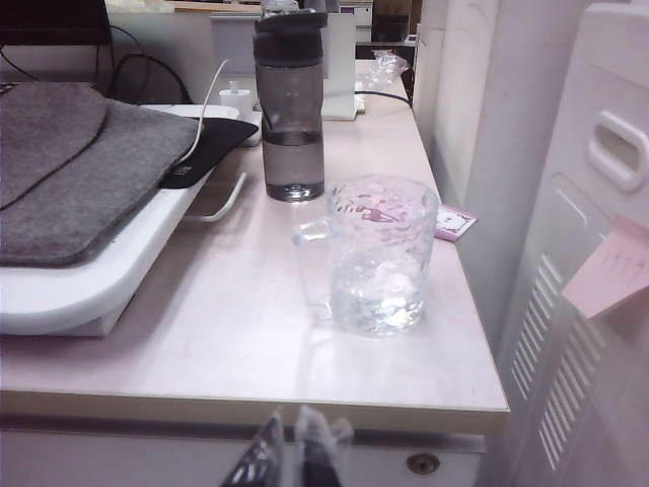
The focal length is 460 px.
### Should you shift left or right to be lined up with the small pink card?
My answer: right.

### What up/down adjustment of the end effector, in its own frame, centers it on the small round lock (centimetres)? Roughly is fine.
That's 23 cm down, gripper frame.

### Tell me whether the plastic mug is left or right of the end effector.
That's right.

### Is the white tray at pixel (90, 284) positioned to the left or right of the gripper in this frame?
From what I can see, left.

### Tell me whether the small round lock is left or right of the end effector.
My answer: right.

### If the end effector travels 20 cm straight along where it's pointed, does it stop short of the smoky-grey bottle? (yes/no)
Yes

